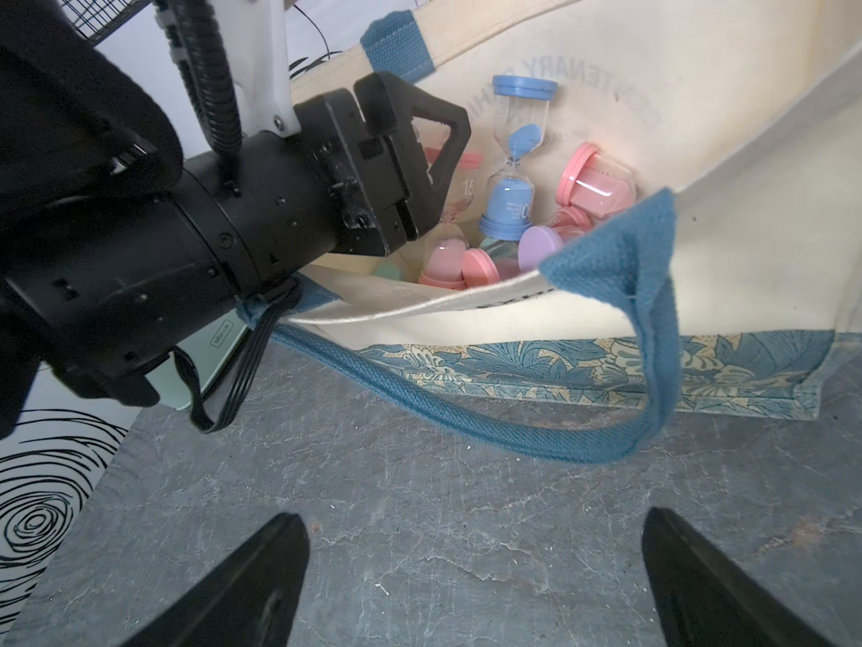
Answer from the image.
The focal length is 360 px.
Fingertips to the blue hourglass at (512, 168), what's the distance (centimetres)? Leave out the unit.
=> 24.6
